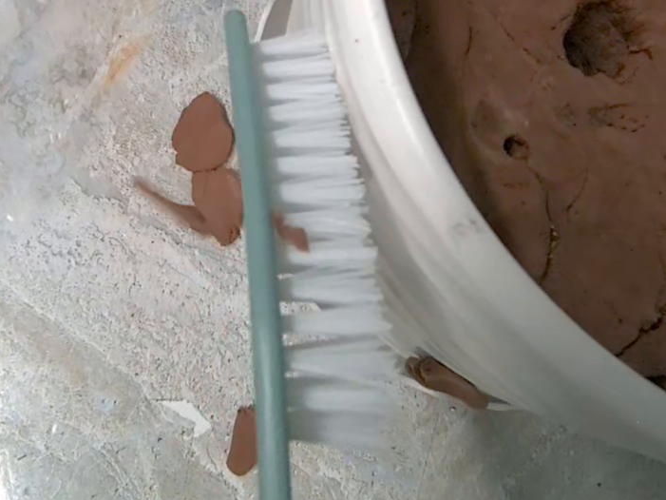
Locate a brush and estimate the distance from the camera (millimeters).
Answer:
(317, 230), 103 millimeters

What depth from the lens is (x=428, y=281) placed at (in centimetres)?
11.6

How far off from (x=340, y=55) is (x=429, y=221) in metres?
0.030

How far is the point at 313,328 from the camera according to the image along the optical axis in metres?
0.099

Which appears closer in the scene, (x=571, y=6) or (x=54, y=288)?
(x=571, y=6)

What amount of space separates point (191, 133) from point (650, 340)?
0.177 m

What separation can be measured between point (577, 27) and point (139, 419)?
0.676 ft

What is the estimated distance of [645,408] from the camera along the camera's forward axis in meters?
0.101

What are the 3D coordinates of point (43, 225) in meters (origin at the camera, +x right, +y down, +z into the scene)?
(-0.118, -0.010, 0.249)

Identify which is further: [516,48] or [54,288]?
[54,288]

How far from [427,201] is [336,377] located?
0.028m

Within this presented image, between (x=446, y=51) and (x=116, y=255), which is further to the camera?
(x=116, y=255)

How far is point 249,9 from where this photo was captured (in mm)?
262

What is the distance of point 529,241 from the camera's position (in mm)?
142

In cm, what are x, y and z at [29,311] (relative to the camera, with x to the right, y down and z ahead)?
(-12.2, 2.2, 24.9)

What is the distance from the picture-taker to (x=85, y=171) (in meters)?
0.251

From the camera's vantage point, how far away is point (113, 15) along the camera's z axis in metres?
0.250

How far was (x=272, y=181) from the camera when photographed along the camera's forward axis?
0.103 m
